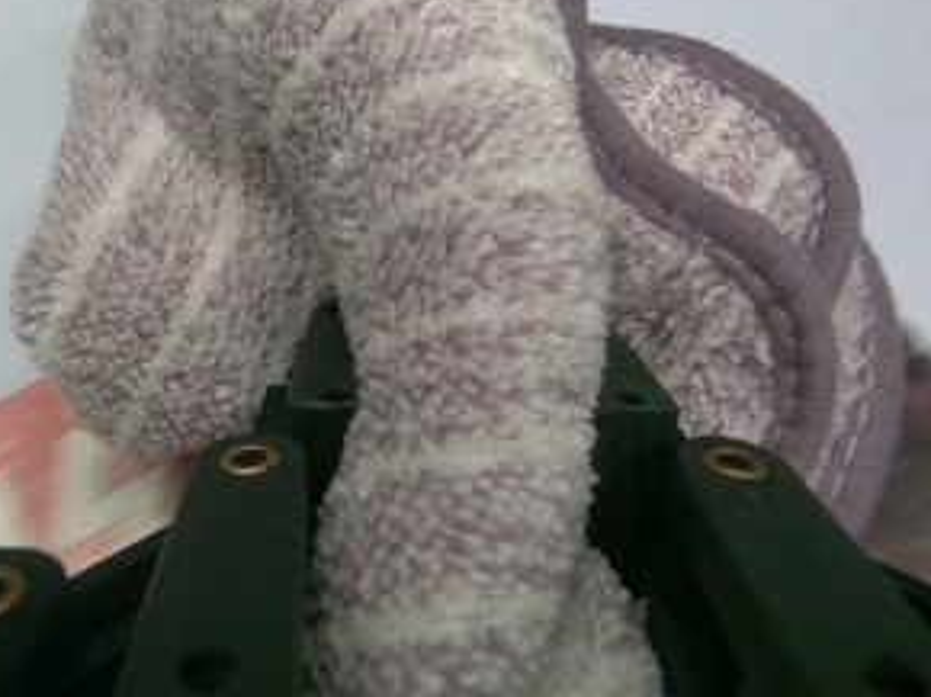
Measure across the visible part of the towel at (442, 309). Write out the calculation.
Real span ≈ 12.9 cm
Opposite edges: (14, 309), (890, 309)
Apparent span = 890 − 14 = 876 px
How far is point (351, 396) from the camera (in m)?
0.073
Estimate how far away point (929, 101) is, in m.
0.168
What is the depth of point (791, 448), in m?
0.093
